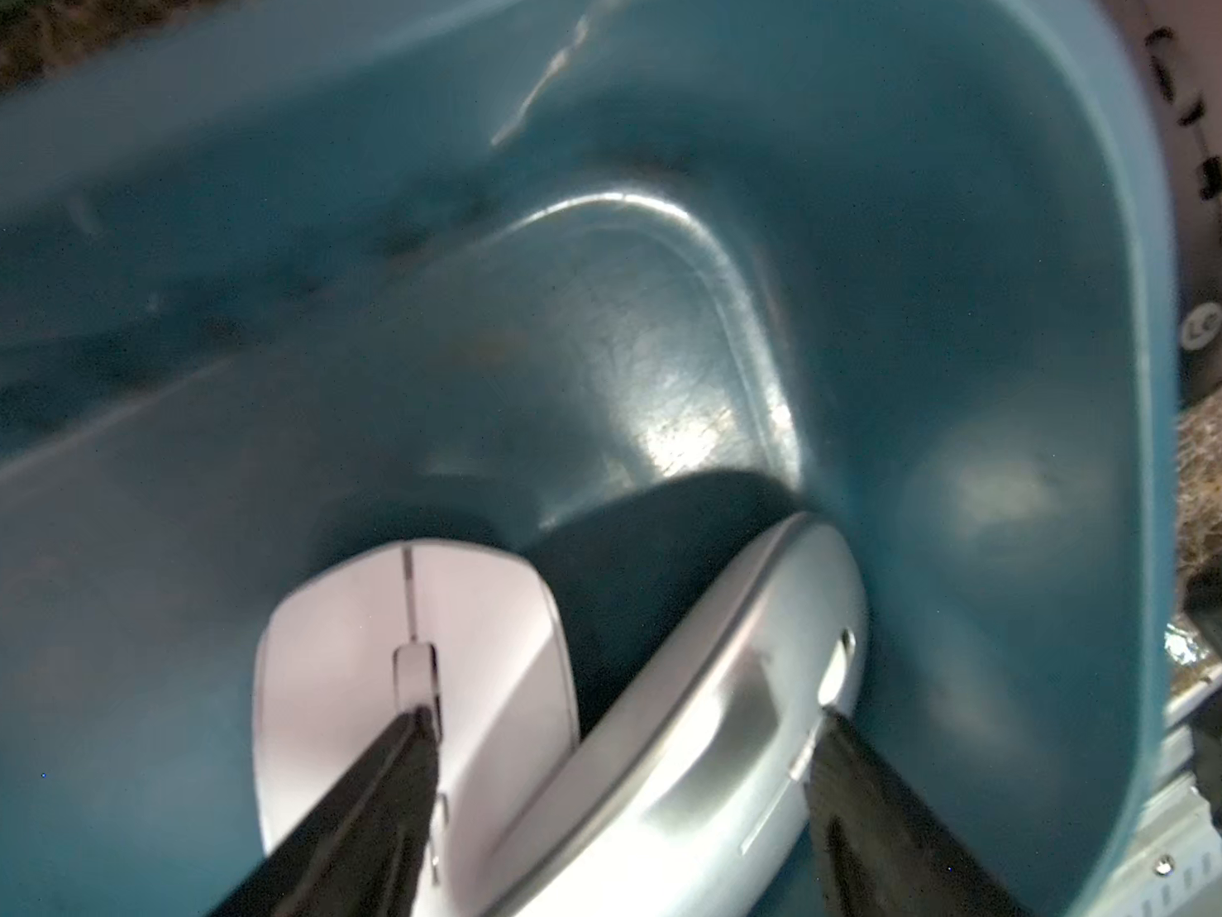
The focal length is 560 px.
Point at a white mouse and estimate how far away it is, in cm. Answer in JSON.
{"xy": [431, 623], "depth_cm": 9.8}
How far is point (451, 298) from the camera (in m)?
0.10
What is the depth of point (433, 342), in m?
0.10
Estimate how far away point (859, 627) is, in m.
0.12
